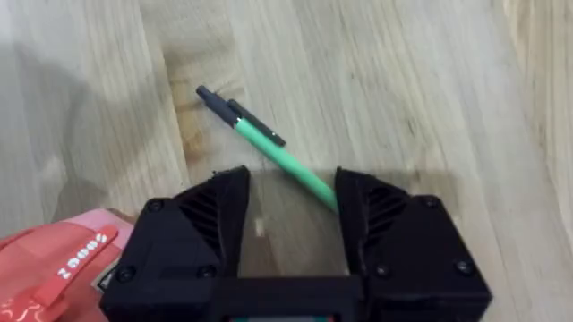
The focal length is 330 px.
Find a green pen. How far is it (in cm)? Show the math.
Pixel: (231, 112)
Edge pixels: (264, 153), (279, 135)
Size in the image = sqrt((279 - 264)^2 + (153 - 135)^2) = 23 px
True size: about 1.4 cm
Distance from the camera = focal length * true size / size in the image = 330 * 1.4 / 23 = 20.1 cm
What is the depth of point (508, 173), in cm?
21.3
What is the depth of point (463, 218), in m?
0.210
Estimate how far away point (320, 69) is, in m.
0.213
